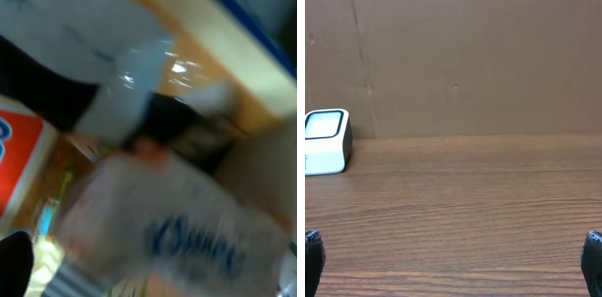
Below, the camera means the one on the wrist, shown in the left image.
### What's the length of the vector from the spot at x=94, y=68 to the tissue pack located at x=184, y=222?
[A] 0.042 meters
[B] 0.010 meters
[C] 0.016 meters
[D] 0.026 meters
A

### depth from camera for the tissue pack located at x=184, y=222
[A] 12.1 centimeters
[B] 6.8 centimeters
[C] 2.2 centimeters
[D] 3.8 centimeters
B

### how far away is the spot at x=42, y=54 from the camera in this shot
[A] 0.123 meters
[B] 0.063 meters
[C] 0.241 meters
B

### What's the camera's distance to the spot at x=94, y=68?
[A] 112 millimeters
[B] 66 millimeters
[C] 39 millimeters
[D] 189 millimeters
B

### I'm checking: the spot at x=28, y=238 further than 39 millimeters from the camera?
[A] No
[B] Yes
B

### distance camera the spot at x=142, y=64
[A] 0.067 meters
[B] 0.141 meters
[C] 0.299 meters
A

